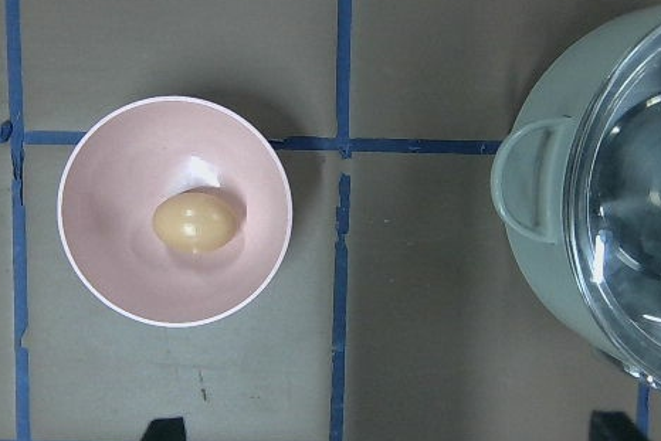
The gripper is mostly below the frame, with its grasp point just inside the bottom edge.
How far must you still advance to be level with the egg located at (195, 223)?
For the fingertips to be even with the egg located at (195, 223), the arm must advance 29.0 cm.
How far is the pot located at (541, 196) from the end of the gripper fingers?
Right now, the pot located at (541, 196) is 24.9 cm from the gripper tips.
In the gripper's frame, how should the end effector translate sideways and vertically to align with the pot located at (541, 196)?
The sideways and vertical offset from the gripper's axis to the pot located at (541, 196) is 10.6 cm to the right and 3.3 cm up.
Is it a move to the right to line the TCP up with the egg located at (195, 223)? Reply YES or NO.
NO.
